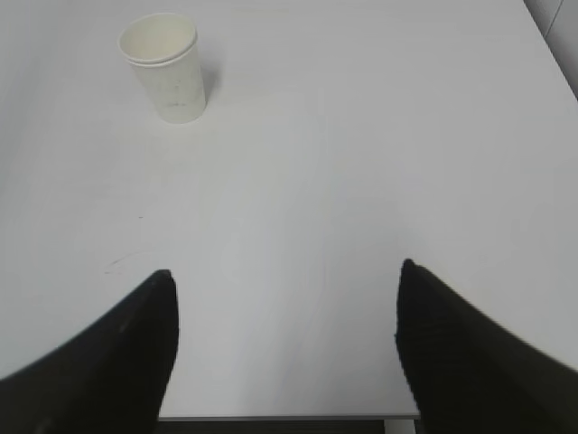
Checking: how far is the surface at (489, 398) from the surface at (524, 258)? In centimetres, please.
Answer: 32.4 cm
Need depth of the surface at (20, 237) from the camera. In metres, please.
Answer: 0.394 m
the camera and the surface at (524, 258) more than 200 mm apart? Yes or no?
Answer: Yes
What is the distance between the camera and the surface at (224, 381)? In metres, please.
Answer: 0.316 m
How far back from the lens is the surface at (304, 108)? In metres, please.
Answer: 0.469 m
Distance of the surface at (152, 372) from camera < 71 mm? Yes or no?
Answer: No
